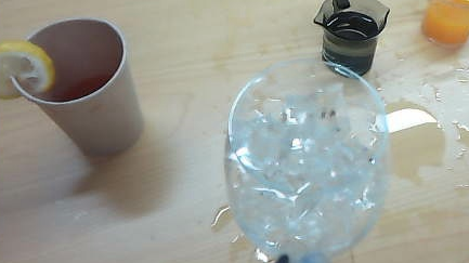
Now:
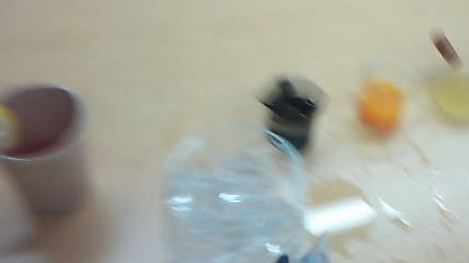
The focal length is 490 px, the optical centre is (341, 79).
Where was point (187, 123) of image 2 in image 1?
[236, 47]
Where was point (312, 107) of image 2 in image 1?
[373, 24]
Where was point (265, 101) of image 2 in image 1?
[321, 21]
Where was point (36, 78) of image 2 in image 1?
[73, 7]
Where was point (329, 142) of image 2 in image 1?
[390, 59]
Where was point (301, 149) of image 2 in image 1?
[360, 70]
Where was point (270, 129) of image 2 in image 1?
[325, 49]
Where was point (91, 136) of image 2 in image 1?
[137, 67]
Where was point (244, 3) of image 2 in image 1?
out of view
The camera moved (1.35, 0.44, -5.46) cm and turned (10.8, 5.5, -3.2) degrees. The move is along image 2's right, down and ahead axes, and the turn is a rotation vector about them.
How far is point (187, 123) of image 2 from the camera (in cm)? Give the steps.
Same point in image 1: (236, 47)
Lens distortion: small
Without the rotation = (236, 47) rotated by (-10.8, -5.5, 3.2) degrees = (184, 133)
Disparity in y = 133 - 123 = 10 px
Pixels from centre = 133 - 79 = 54 px
Depth = (focal length * move down - pixels from centre * move ahead) / disparity = (490 * 0.44 - 54 * (-5.46)) / 10 = (215.6 - (-294.84)) / 10 = 510.44 / 10 = 51.0 cm
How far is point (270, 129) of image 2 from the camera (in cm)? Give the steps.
Same point in image 1: (325, 49)
Lens distortion: small
Without the rotation = (325, 49) rotated by (-10.8, -5.5, 3.2) degrees = (276, 140)
Disparity in y = 140 - 129 = 11 px
Pixels from centre = 140 - 79 = 61 px
Depth = (focal length * move down - pixels from centre * move ahead) / disparity = (490 * 0.44 - 61 * (-5.46)) / 11 = (215.6 - (-333.06)) / 11 = 548.66 / 11 = 49.9 cm
